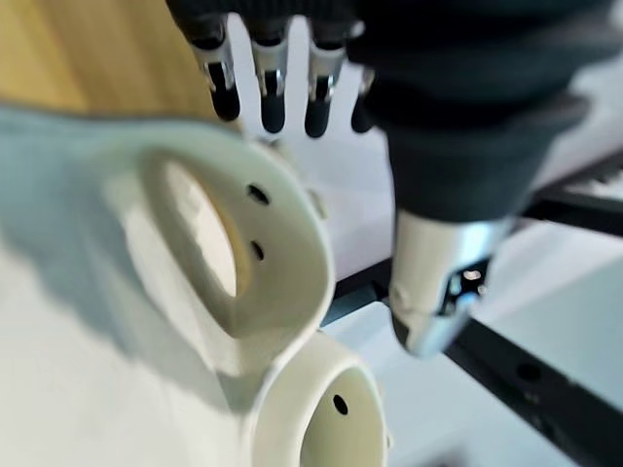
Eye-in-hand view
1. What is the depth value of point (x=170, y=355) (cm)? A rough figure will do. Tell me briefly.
Maybe 11 cm.
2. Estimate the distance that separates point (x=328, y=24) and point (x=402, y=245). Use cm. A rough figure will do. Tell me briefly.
It comes to 9 cm.
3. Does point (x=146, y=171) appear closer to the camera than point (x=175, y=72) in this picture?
yes
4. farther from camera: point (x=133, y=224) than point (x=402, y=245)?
yes
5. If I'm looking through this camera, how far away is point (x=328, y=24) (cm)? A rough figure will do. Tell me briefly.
Looks like 10 cm.
